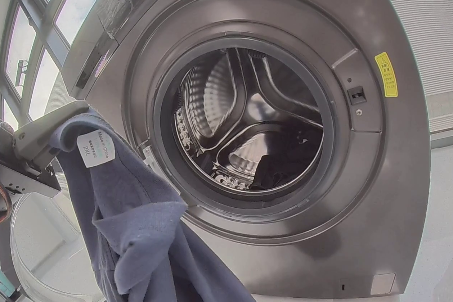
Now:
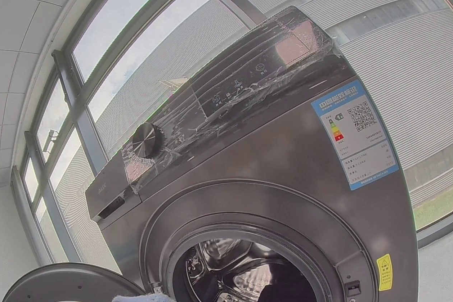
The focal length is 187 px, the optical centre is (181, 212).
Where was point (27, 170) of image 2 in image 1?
[4, 114]
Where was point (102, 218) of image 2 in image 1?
[80, 89]
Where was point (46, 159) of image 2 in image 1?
[20, 94]
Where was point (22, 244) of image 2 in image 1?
hidden
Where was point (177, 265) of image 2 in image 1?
[164, 109]
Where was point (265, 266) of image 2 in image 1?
[260, 136]
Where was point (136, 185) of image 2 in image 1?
[111, 29]
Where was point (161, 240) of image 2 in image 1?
[144, 83]
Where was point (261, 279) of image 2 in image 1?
[257, 152]
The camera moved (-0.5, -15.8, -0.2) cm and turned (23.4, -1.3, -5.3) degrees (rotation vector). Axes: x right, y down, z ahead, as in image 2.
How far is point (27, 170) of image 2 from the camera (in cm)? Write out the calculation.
Match in image 1: (4, 114)
Lens distortion: too large to triangulate
Depth by eye ≈ 284.5 cm
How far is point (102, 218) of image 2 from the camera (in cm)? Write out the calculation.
Match in image 1: (80, 89)
Lens distortion: too large to triangulate
Depth by eye ≈ 45.4 cm
